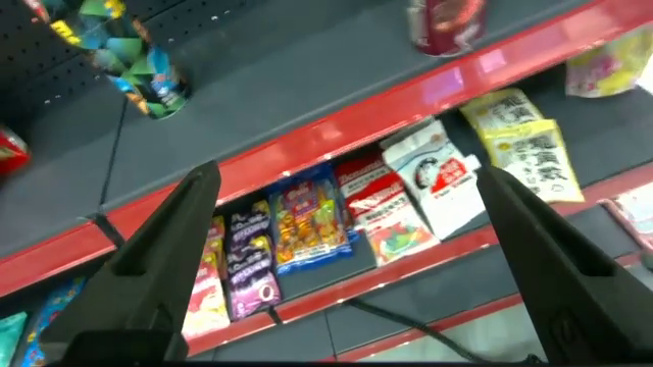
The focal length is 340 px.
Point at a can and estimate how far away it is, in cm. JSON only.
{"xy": [445, 20], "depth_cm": 28.3}
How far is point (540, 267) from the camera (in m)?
0.088
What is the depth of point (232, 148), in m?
0.346
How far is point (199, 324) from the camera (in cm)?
71.4
